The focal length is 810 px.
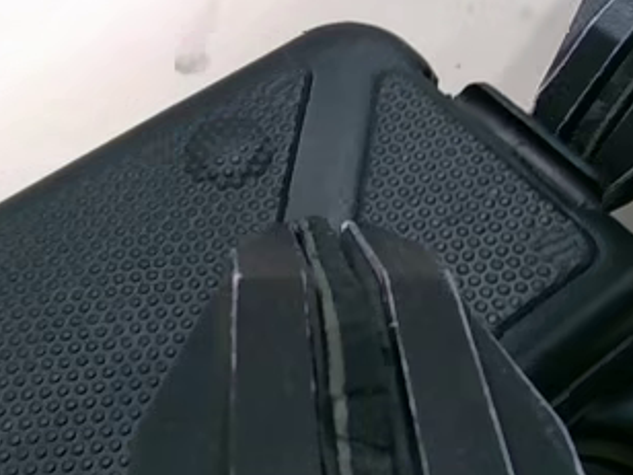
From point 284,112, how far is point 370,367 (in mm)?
73

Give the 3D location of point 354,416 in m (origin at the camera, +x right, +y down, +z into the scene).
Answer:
(0.003, 0.014, 0.062)

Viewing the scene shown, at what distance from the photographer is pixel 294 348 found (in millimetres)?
66

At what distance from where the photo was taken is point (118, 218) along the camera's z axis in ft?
0.401

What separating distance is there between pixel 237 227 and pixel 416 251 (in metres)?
0.046

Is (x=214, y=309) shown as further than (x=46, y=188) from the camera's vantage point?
No

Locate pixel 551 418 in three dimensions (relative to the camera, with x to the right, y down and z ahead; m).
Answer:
(0.018, 0.014, 0.063)

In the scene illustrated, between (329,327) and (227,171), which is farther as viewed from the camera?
(227,171)

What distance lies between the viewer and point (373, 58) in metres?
0.133

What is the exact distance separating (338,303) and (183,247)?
5.1cm

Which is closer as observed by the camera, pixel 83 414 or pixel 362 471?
pixel 362 471

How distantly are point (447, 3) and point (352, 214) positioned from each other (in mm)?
112

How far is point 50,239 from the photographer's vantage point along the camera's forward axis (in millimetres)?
121

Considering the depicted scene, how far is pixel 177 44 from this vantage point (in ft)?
0.701

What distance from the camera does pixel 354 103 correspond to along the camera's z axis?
0.418 ft

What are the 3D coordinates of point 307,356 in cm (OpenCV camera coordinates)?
(-0.1, 1.0, 6.5)

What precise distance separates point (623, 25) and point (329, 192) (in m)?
0.055

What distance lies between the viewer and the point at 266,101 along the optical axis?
133 mm

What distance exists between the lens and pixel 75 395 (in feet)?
0.338

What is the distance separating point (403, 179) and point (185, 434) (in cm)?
6.6

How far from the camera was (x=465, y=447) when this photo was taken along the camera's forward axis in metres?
0.059
